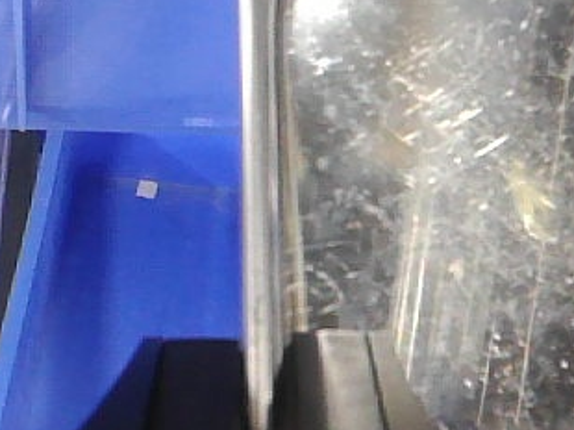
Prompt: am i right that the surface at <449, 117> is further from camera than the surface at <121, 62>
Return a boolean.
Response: false

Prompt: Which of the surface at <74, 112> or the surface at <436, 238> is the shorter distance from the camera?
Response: the surface at <436, 238>

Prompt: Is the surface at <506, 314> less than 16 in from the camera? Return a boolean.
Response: true

